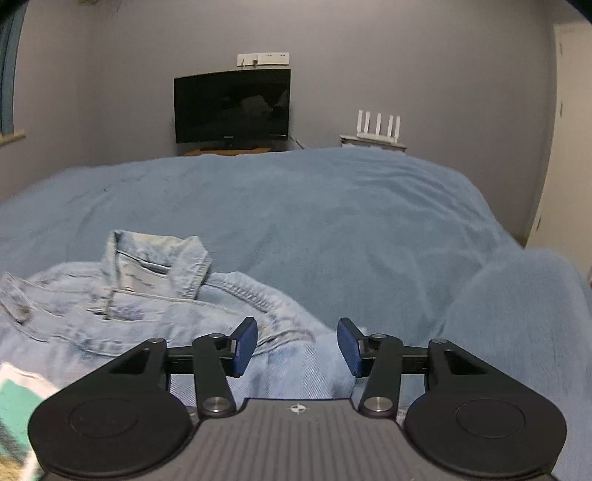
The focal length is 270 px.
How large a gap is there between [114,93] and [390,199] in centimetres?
224.8

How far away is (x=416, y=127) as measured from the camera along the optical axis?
157.7 centimetres

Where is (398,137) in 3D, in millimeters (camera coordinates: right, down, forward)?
(653, -812, 1616)

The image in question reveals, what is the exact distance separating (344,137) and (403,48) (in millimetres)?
781

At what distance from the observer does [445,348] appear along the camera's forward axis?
83 millimetres

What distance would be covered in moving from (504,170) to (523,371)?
217.6 cm

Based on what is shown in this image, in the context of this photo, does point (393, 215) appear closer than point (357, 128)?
Yes

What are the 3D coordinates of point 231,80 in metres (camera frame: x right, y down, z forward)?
(-0.416, -1.117, 1.420)

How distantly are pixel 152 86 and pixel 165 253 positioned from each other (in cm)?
196.6

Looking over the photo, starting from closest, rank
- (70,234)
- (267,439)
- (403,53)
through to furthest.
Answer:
(267,439), (70,234), (403,53)

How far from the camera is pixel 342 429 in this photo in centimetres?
5.2

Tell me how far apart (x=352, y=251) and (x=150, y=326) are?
238mm

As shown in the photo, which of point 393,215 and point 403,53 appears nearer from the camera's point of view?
point 393,215

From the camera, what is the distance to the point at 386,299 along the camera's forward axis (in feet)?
0.886

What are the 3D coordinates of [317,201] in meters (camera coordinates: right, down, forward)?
(0.031, -0.100, 0.459)

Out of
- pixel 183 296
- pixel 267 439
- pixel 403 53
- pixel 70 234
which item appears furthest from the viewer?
pixel 403 53

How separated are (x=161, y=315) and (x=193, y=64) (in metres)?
1.952

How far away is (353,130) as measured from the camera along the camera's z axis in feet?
5.325

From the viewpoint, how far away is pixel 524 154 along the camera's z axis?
1.549 meters

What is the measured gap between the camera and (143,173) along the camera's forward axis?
24.71 inches

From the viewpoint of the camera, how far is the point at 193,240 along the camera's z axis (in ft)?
1.082

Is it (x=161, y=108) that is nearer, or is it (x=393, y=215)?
(x=393, y=215)

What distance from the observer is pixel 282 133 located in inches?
62.09
